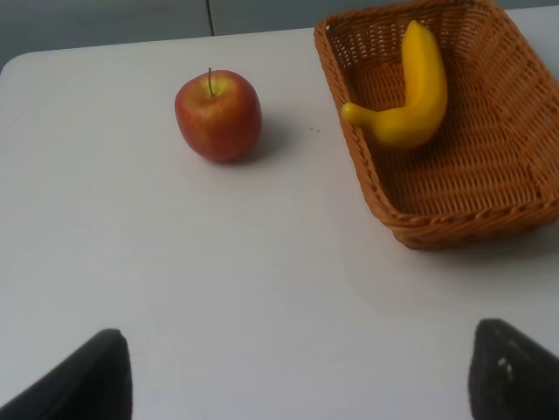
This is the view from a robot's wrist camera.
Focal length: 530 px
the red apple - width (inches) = 3.0
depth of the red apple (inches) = 18.2
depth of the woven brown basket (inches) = 14.9
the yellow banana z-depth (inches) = 19.6
